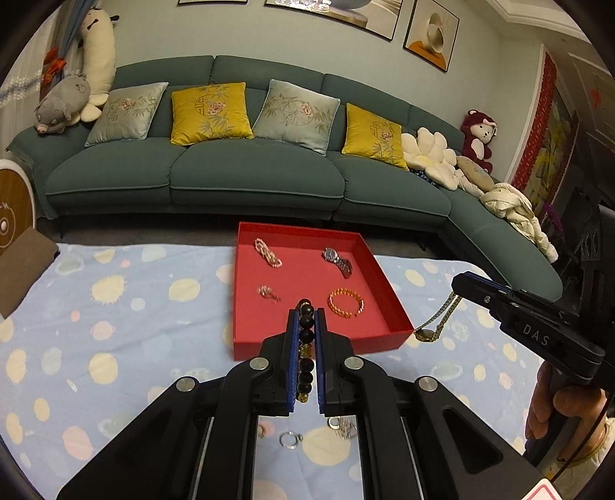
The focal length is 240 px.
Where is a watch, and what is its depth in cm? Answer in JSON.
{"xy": [329, 254], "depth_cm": 46.5}
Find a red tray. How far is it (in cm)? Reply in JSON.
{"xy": [383, 325], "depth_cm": 36.3}
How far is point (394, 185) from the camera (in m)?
1.060
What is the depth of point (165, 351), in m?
0.244
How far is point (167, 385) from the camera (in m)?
0.211
